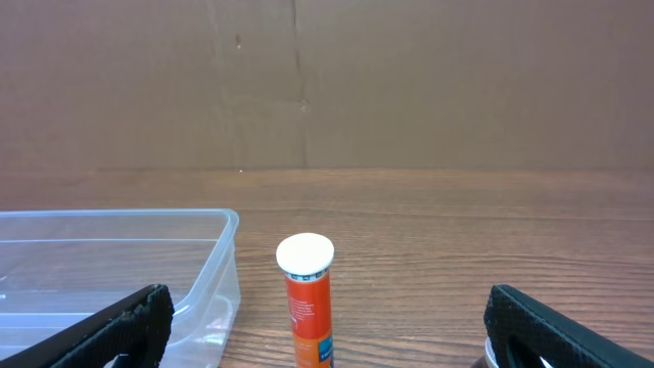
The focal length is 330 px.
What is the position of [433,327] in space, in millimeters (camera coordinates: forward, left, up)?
(305, -102, -134)

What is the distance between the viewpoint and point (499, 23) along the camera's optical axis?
1.642ft

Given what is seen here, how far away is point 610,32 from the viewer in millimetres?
490

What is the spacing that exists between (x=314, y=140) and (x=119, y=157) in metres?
0.408

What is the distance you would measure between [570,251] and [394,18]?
402mm

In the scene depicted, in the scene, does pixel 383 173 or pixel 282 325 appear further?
pixel 383 173

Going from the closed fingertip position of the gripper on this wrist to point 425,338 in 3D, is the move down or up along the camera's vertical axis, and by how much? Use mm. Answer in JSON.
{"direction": "down", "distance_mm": 105}

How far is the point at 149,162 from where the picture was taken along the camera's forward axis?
2.209 feet

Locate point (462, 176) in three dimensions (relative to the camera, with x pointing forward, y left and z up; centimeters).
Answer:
(58.4, -24.4, 1.1)

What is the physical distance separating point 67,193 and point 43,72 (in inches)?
9.15

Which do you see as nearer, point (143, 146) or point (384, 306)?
point (384, 306)

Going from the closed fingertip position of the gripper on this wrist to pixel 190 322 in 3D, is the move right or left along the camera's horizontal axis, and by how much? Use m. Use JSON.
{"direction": "left", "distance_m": 0.086}

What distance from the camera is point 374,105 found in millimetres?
577

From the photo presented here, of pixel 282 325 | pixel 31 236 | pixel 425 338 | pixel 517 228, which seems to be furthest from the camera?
pixel 517 228

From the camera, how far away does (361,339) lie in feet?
0.972

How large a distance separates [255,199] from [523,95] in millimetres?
473

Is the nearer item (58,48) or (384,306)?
(384,306)

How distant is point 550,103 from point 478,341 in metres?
0.442

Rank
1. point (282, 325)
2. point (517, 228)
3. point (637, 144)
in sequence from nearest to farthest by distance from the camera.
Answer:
point (282, 325)
point (517, 228)
point (637, 144)

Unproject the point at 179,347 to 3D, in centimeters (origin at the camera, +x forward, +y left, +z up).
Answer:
(21.7, 9.5, -10.8)

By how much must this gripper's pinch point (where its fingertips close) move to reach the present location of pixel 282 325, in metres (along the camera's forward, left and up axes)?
(0.221, 0.039, -0.101)

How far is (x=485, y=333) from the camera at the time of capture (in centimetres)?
29.6

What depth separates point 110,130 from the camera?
650mm

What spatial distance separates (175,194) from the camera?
0.571 meters

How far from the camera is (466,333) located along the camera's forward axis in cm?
29.7

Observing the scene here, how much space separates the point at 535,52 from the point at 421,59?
0.572ft

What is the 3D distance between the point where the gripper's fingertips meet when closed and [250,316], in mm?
261
